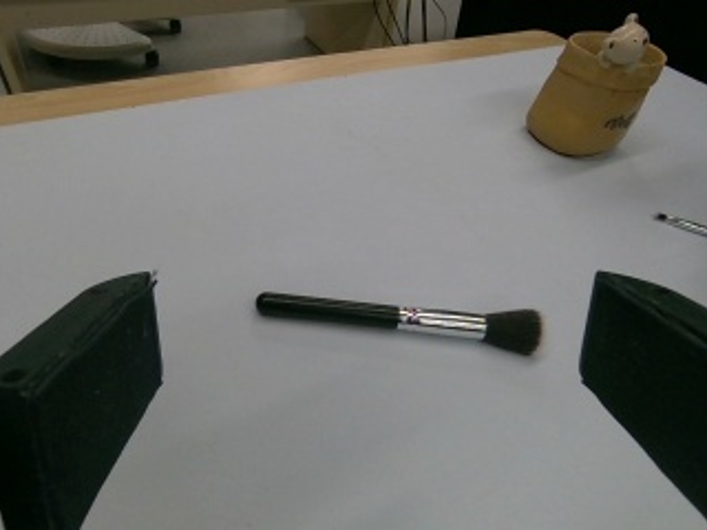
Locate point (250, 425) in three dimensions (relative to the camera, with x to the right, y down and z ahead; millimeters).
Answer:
(-45, 70, 206)

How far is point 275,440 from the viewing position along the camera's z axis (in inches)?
7.98

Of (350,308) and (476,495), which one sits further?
(350,308)

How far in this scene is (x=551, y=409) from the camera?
0.234 meters

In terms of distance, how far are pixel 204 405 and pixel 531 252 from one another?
0.725 ft

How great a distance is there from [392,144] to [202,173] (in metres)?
0.153

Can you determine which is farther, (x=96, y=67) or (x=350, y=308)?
(x=96, y=67)

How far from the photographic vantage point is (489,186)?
1.191 ft

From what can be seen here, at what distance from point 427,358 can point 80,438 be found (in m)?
0.197

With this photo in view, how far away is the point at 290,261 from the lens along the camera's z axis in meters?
0.279

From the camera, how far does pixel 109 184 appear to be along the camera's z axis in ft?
1.004

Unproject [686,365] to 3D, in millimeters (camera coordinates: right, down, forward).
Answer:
(48, 15, 72)

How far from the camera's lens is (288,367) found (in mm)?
230

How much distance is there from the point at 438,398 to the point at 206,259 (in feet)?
0.485

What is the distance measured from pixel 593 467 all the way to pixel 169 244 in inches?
9.61

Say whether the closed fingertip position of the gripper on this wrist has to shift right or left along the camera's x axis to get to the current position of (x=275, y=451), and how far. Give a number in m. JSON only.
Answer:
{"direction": "left", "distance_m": 0.036}

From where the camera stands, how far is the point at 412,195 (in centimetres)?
34.3

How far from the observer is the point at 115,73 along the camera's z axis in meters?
1.611

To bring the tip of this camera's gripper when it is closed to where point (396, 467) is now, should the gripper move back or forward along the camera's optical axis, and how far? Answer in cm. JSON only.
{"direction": "forward", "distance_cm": 9.0}

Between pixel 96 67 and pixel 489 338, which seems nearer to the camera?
pixel 489 338

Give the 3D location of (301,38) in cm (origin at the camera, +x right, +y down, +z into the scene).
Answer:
(-22.1, -95.7, 199.8)

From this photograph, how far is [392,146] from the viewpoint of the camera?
1.267 feet

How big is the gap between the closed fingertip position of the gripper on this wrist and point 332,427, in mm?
119

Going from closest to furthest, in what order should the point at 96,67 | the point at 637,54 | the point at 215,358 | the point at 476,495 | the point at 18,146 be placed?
the point at 476,495
the point at 215,358
the point at 18,146
the point at 637,54
the point at 96,67

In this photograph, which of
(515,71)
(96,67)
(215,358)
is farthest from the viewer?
(96,67)

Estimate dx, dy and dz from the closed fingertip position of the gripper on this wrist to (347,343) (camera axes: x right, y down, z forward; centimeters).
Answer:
(-0.6, 3.4, 13.2)

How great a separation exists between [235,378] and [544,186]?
0.275 meters
